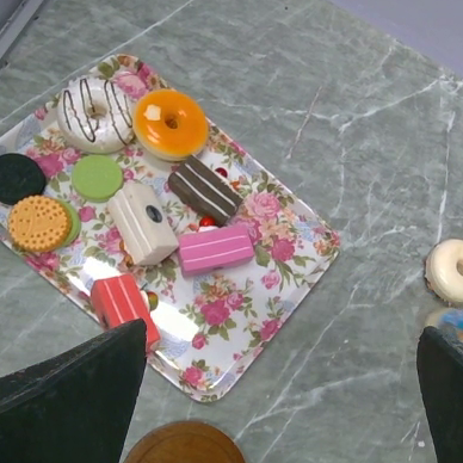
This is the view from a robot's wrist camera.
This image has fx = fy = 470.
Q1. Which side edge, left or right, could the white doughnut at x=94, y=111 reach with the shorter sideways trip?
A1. Left.

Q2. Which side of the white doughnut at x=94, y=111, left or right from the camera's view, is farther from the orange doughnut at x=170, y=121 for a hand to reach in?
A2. Left.

